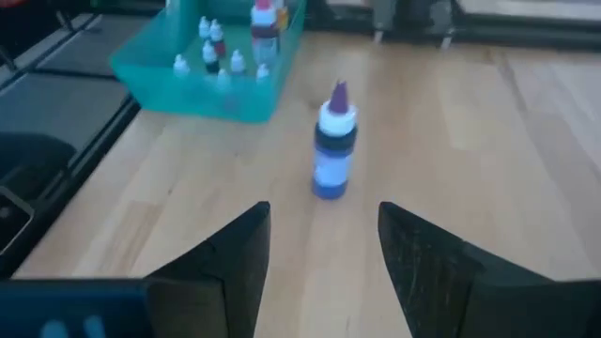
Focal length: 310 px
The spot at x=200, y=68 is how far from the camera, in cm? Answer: 43.8 centimeters
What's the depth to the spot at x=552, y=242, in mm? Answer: 265 millimeters
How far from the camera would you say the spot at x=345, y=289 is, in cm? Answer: 23.9 centimeters
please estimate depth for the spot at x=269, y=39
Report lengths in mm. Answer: 358 millimeters
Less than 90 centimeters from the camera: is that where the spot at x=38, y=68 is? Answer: no
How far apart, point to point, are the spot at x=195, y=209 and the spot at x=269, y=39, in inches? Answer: 8.4 inches
